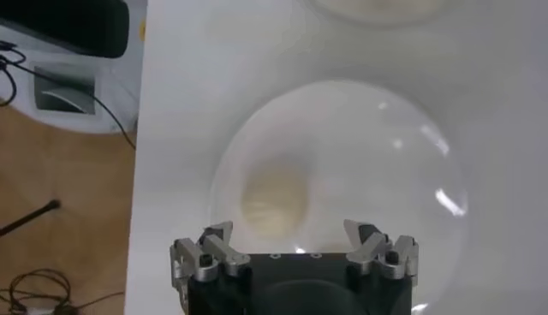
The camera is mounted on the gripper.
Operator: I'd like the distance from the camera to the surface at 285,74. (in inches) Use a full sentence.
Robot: The z-distance from the camera to the surface at 285,74 is 13.7in.
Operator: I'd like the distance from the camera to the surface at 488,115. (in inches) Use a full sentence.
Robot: The z-distance from the camera to the surface at 488,115 is 14.4in.
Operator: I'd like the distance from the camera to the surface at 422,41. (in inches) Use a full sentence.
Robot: The z-distance from the camera to the surface at 422,41 is 14.1in.
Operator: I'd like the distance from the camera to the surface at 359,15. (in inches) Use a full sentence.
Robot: The z-distance from the camera to the surface at 359,15 is 13.7in.
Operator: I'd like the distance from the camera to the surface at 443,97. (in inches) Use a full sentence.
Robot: The z-distance from the camera to the surface at 443,97 is 14.2in.
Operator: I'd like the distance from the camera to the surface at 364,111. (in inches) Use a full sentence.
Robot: The z-distance from the camera to the surface at 364,111 is 13.4in.
